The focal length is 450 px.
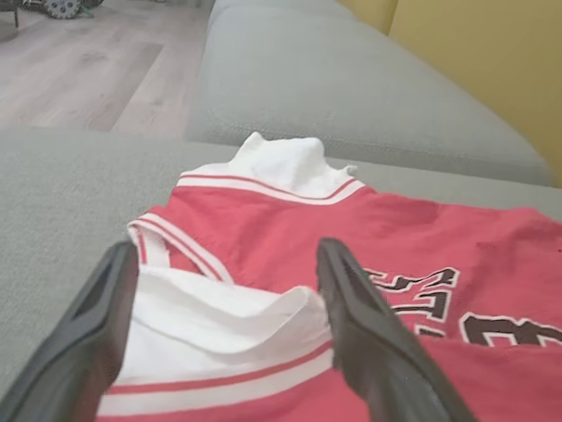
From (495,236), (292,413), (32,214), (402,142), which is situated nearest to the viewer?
(292,413)

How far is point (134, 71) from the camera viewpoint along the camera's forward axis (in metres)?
1.84

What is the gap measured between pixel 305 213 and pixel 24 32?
2285 millimetres

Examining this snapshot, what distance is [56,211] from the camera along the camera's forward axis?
32.5 centimetres

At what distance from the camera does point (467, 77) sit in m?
1.09

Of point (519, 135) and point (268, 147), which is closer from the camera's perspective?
point (268, 147)

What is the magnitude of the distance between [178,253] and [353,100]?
1.732 feet

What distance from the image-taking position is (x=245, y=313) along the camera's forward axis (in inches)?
8.91

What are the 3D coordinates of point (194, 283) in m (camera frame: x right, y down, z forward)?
(-0.046, 0.039, 0.241)

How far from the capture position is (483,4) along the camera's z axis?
3.528 feet

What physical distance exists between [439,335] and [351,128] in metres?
0.46

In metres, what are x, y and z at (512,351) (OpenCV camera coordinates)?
(0.124, 0.076, 0.258)

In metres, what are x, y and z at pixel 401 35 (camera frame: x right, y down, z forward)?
(0.381, -0.560, 1.506)

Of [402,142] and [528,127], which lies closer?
[402,142]

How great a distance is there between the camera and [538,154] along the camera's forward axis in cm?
83.2

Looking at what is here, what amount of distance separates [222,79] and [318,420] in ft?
2.25

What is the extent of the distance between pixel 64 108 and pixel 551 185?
4.338ft

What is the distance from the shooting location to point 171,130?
1415mm

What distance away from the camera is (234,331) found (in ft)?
0.74

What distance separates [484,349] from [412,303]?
0.153 ft

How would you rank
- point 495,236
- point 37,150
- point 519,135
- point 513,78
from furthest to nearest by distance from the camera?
point 513,78 > point 519,135 > point 37,150 > point 495,236

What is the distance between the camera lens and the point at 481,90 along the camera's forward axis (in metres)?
1.03

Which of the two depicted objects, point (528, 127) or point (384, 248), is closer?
point (384, 248)
